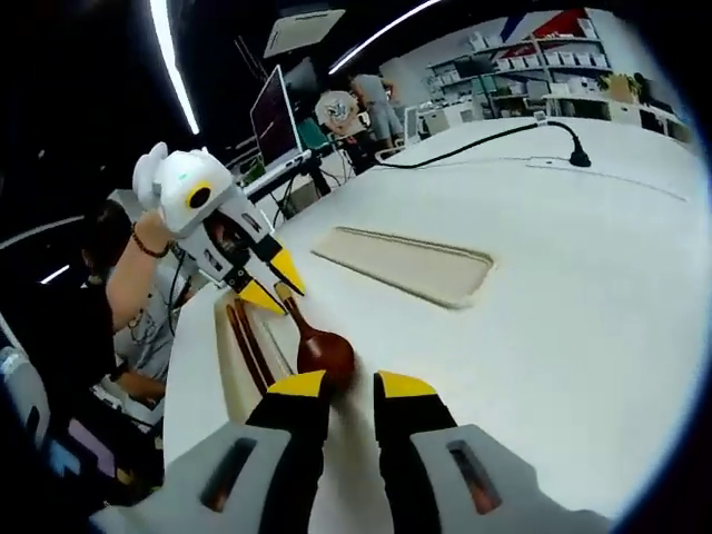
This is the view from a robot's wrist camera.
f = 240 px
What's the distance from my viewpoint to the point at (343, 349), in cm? Maybe 13.5 centimetres.
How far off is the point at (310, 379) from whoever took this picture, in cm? The depth is 9.5 centimetres.
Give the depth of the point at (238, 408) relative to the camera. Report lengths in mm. Its depth is about 135 millimetres.
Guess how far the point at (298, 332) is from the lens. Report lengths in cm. Roughly 18.7 centimetres.
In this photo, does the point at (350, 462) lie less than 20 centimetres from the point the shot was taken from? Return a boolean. true
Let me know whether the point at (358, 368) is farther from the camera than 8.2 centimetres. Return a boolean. true
